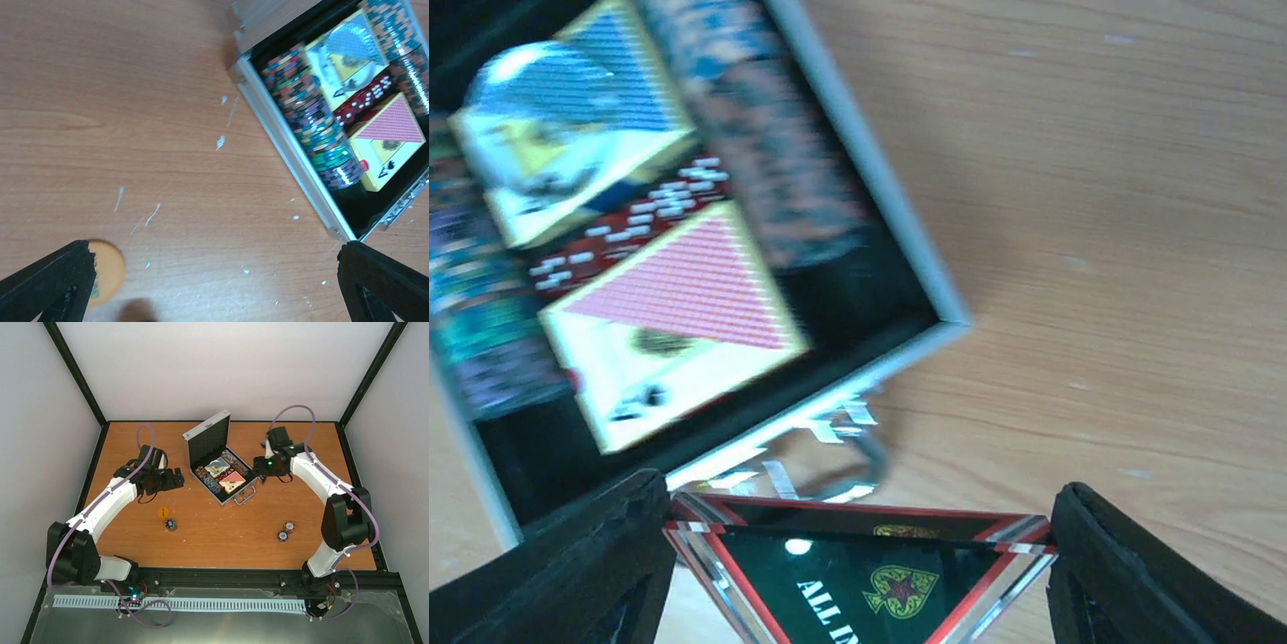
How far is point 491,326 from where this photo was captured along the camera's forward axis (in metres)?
0.204

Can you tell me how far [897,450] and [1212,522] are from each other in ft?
0.387

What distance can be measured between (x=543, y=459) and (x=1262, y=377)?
28.8cm

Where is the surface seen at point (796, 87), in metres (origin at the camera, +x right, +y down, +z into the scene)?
(-0.022, -0.083, 0.186)

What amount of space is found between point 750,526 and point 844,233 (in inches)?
4.30

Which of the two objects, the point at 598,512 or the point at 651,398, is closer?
the point at 598,512

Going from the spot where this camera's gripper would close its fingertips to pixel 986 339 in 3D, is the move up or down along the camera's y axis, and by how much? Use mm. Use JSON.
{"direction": "up", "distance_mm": 25}

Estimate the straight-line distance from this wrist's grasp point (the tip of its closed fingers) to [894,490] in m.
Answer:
0.124

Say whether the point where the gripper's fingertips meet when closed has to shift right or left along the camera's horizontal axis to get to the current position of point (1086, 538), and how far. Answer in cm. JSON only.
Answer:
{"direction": "right", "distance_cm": 2.9}

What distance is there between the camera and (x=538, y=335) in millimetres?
214

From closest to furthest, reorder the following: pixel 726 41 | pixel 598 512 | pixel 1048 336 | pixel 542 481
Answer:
pixel 598 512, pixel 726 41, pixel 1048 336, pixel 542 481

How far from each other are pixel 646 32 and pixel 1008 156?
0.149 m

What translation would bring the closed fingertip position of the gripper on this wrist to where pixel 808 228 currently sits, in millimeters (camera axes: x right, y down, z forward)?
(-18, -63, 79)

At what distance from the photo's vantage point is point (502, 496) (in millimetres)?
214

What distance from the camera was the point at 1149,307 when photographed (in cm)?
19.4

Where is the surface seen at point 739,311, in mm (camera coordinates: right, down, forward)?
(-44, -3, 195)

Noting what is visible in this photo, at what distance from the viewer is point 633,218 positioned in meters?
0.213

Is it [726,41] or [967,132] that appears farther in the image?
[967,132]

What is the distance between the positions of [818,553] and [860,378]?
92 millimetres

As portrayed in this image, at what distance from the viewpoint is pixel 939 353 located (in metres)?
0.210

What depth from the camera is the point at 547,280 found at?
8.71 inches

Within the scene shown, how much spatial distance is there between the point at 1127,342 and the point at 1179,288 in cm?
2.7

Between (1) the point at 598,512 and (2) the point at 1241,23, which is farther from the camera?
(2) the point at 1241,23

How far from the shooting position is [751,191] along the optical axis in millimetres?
181

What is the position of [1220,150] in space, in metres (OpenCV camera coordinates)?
(0.132, -0.061, 0.188)

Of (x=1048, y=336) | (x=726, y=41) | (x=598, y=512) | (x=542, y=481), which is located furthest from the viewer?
(x=542, y=481)

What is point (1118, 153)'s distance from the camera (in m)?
0.196
